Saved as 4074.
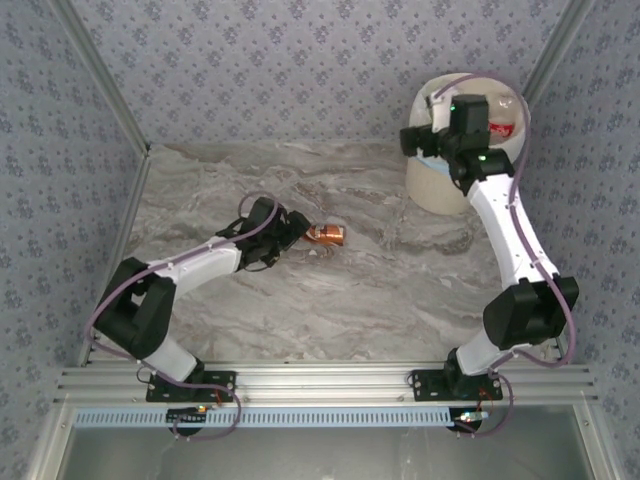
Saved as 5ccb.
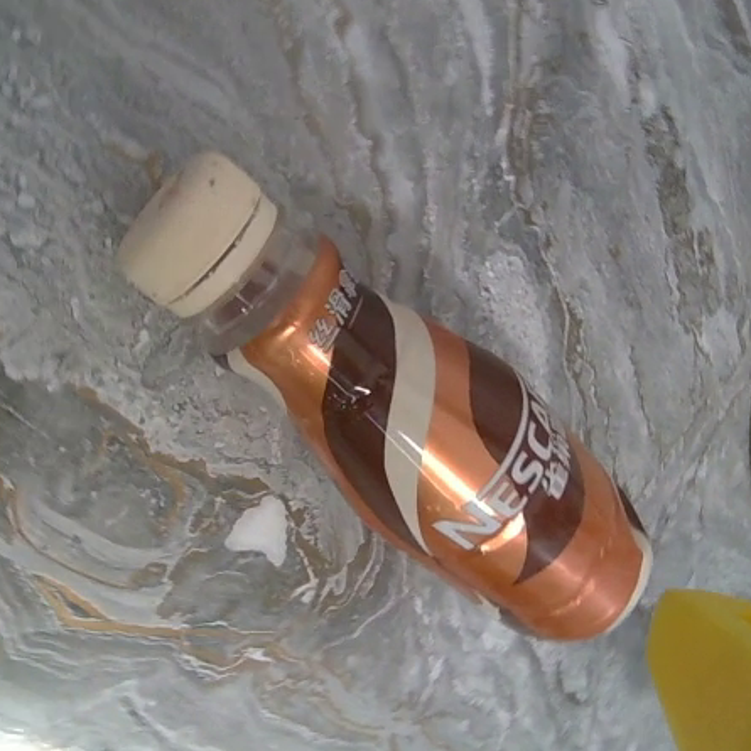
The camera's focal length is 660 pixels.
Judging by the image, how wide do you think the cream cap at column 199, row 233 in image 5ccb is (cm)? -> 3.1 cm
